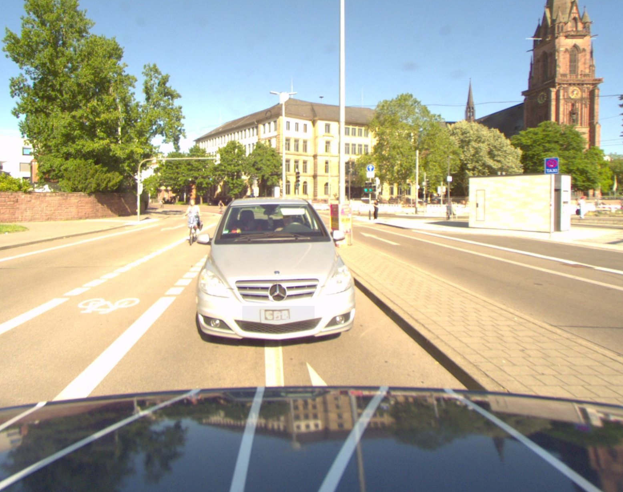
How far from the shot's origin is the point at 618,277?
9292mm

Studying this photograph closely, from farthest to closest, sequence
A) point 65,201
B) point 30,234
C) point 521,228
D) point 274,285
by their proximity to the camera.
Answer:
point 65,201
point 521,228
point 30,234
point 274,285

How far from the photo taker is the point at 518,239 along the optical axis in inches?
649

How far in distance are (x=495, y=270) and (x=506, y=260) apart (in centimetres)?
204

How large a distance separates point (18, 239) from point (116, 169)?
59.3 ft

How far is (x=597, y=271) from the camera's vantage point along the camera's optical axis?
10124mm

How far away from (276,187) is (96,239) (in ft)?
173

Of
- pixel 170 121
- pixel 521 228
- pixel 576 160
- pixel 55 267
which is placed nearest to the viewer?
pixel 55 267

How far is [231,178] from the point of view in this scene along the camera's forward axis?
76197mm

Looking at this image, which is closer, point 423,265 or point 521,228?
point 423,265

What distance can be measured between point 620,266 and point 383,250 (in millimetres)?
5794

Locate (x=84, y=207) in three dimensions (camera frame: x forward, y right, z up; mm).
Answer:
(28162, -19214, 3153)

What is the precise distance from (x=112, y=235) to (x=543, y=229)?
21.4 meters

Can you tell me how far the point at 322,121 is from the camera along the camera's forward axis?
78.2 m

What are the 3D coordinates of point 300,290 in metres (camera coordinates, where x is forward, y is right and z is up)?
(3.68, -0.14, -0.43)

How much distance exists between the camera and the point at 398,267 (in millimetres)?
8549

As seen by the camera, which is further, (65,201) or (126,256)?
(65,201)

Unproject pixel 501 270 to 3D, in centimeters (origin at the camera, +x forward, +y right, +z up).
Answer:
(952, 442, -52)

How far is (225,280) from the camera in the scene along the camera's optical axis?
12.5 ft

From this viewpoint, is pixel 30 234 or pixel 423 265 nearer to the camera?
pixel 423 265

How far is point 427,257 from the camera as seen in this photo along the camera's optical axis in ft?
36.5

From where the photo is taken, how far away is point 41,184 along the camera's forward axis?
50158mm

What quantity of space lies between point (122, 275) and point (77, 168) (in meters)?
25.3
